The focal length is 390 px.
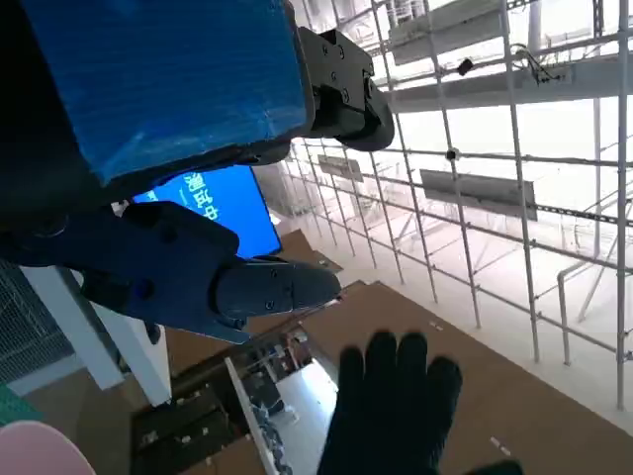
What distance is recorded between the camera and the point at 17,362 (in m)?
0.99

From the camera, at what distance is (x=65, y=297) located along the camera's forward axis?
87.0 centimetres

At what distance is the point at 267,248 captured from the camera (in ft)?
4.18

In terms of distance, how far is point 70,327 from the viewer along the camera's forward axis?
887 mm

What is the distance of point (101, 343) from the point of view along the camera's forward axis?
0.92 meters

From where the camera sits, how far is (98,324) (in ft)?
3.08

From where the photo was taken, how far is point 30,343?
1.03m

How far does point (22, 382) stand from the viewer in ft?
3.18

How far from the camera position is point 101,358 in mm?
924
